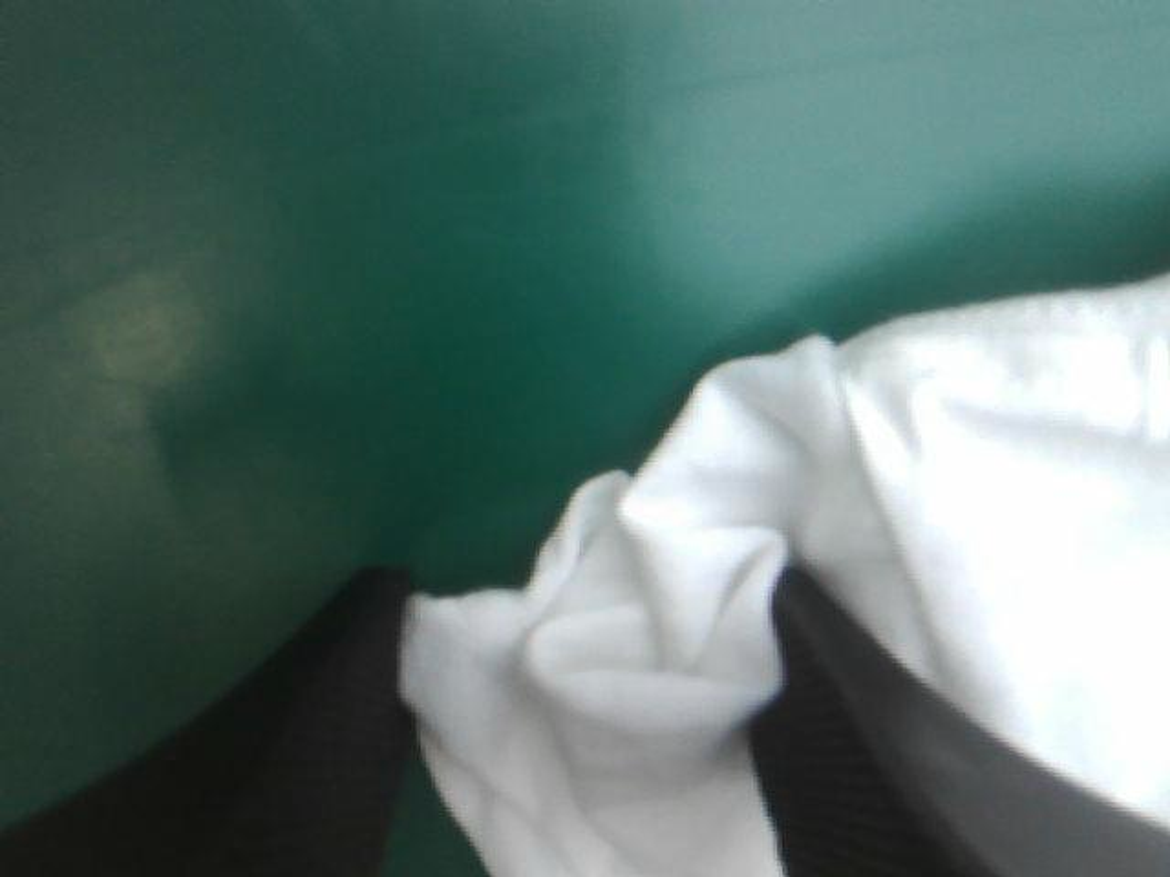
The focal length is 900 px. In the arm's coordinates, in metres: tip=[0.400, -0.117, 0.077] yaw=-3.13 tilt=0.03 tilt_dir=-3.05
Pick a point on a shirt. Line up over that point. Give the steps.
Shirt: pixel (631, 638)
Where the gripper would land: (589, 630)
Error right in the picture ≈ 0.005 m
Error up in the picture ≈ 0.001 m
Picture right, in the arm's axes = (cos(yaw), sin(yaw)) = (cos(-3.13), sin(-3.13)) = (-1.000, -0.012)
Picture up, in the arm's axes = (-sin(yaw), cos(yaw)) = (0.012, -1.000)
Move = error right × picture right + error up × picture up = 0.005 × (-1.000, -0.012) + 0.001 × (0.012, -1.000) = (-0.005, -0.001) m
Target = tip + move = (0.400, -0.117) + (-0.005, -0.001) = (0.395, -0.118) m
Length of the move = √((-0.005)² + (-0.001)²) = 0.005 m
Lined up before the move (within 0.02 m)? 0.005 < 0.02, so yes
